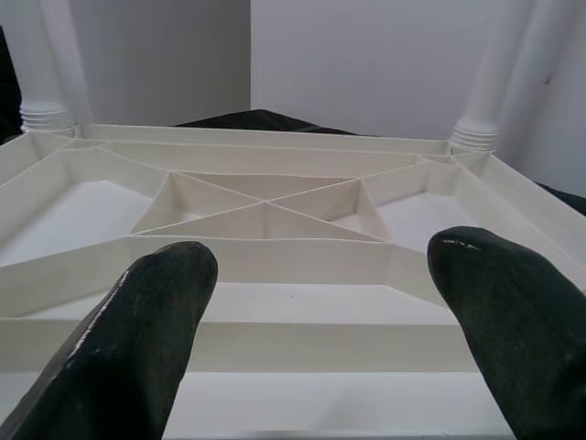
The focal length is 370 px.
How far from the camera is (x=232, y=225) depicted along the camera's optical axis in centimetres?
24.1

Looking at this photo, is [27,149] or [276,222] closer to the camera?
[276,222]

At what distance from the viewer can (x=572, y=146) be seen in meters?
0.40

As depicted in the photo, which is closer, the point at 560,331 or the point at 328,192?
the point at 560,331

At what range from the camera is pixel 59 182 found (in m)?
0.32

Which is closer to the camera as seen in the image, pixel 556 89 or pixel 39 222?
pixel 39 222

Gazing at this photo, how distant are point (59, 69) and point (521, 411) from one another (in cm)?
46.2

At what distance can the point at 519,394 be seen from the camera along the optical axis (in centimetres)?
6.8

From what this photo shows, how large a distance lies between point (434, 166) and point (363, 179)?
3.58 inches

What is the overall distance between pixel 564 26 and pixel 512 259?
0.44 metres

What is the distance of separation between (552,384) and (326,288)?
0.15 metres

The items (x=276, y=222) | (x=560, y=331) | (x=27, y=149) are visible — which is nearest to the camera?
(x=560, y=331)

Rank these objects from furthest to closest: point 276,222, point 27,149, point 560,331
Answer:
point 27,149, point 276,222, point 560,331

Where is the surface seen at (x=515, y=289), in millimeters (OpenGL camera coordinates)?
(41, -14, -68)

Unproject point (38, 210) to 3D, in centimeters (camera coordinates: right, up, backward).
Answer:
(-19.8, 0.4, -28.6)

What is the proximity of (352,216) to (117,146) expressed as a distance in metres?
0.22

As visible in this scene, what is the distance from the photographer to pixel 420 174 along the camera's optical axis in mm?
346

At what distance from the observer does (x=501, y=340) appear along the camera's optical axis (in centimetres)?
7.2

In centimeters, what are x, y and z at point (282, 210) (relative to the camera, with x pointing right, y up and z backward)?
(-0.7, 0.3, -24.7)

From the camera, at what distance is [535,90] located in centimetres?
41.0

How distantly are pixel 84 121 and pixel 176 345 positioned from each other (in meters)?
0.40

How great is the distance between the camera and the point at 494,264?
7.5 cm

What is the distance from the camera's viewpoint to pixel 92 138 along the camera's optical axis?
38.3 centimetres
